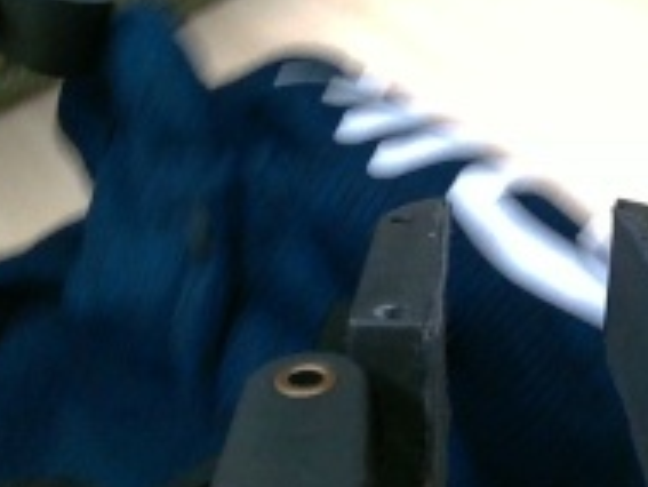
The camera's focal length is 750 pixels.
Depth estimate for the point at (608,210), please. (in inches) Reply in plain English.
In this image, the depth of the point at (608,210) is roughly 9.1 in.
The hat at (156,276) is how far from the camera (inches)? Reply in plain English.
In camera coordinates, the hat at (156,276) has a depth of 6.9 in.
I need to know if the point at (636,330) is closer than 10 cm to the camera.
yes
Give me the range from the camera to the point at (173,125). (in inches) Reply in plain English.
The depth of the point at (173,125) is 6.8 in.
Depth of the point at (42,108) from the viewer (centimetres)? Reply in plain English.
The z-distance from the camera to the point at (42,108) is 33.2 cm.
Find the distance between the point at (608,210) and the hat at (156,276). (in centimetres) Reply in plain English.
Measured in 3D, the distance from the point at (608,210) to the hat at (156,276) is 14.0 cm.
